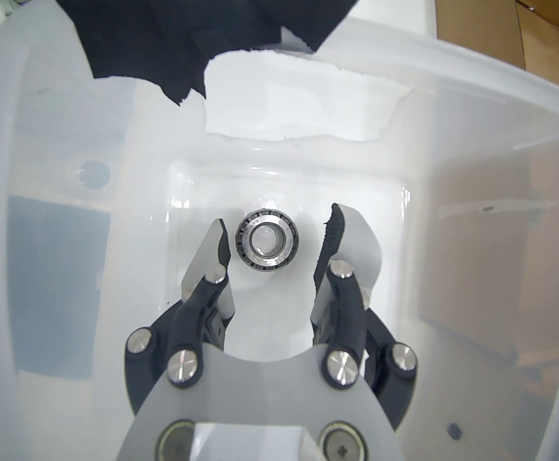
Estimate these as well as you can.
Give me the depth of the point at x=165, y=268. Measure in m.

0.135 m

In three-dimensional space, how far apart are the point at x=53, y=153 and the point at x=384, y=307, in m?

0.243 m

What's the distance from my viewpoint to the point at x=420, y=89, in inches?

2.4 in

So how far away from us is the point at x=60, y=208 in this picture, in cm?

12.2 cm

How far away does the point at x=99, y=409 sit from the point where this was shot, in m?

0.133 m

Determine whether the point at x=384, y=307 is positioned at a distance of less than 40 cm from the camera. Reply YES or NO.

YES

